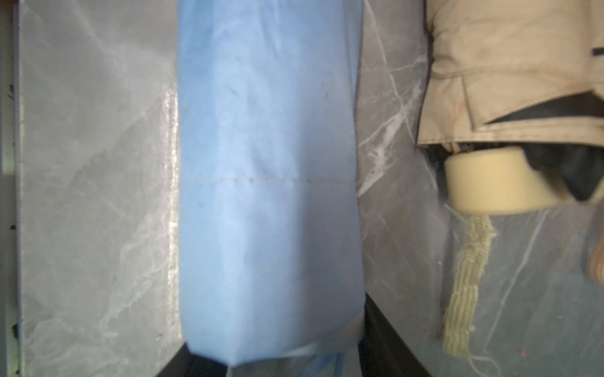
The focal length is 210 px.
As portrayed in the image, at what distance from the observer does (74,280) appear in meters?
0.090

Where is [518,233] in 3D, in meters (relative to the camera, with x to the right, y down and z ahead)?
(0.128, 0.026, 0.121)

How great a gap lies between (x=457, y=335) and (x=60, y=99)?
0.218 m

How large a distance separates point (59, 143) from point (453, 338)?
0.684 feet

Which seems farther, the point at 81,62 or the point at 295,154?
the point at 81,62

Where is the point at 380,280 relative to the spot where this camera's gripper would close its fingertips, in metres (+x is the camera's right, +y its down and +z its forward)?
(0.043, -0.005, 0.014)

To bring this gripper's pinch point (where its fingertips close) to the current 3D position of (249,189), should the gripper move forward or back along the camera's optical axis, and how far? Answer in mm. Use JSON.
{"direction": "back", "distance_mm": 35}

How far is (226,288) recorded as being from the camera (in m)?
0.059

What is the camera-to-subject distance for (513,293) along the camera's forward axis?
0.120m

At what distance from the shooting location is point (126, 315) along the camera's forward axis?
93 millimetres

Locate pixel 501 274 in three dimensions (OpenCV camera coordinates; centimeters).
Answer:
(11.6, 4.7, 11.9)

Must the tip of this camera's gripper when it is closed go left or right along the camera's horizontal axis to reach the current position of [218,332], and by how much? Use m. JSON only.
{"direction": "left", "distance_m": 0.022}

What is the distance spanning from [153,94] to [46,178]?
5.5 cm

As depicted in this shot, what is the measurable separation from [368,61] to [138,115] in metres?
0.113

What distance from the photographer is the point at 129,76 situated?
3.70 inches

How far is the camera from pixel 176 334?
0.315 feet

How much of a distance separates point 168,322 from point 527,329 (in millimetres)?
193

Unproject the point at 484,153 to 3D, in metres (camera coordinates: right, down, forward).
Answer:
(0.073, -0.011, 0.081)

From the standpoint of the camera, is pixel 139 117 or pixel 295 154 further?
pixel 139 117

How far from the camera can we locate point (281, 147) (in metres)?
0.062

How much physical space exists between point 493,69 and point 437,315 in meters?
0.111

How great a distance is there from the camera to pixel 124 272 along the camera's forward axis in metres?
0.093

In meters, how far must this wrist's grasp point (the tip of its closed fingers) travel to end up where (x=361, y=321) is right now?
0.029

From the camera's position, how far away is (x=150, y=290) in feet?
0.310
